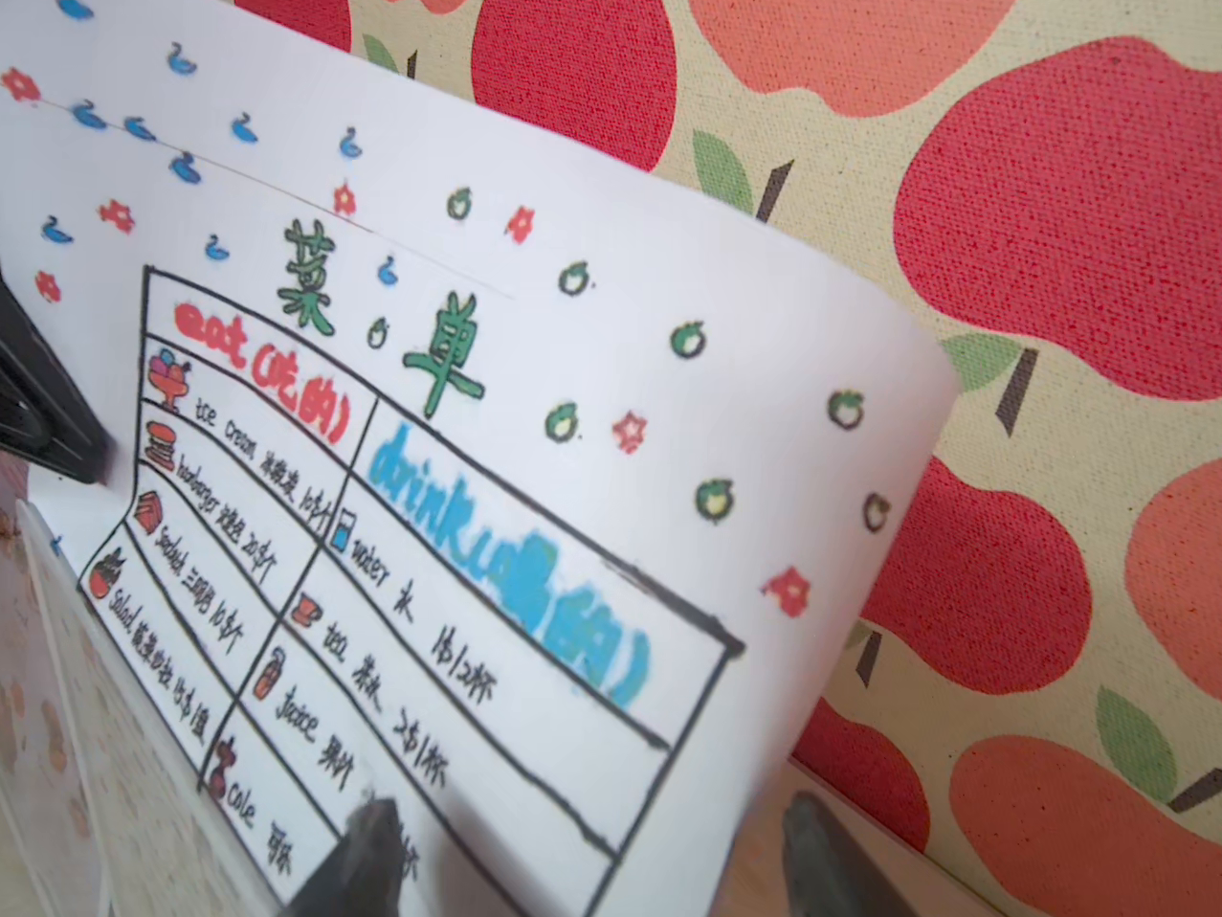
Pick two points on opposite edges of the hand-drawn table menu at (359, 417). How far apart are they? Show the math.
True span ≈ 15.9 cm
Endpoints: (205, 793), (486, 112)
Apparent span = sqrt((486 - 205)^2 + (793 - 112)^2) = 737 px
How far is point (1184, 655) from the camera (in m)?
0.350
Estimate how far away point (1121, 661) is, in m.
0.370
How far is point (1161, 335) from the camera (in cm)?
31.6
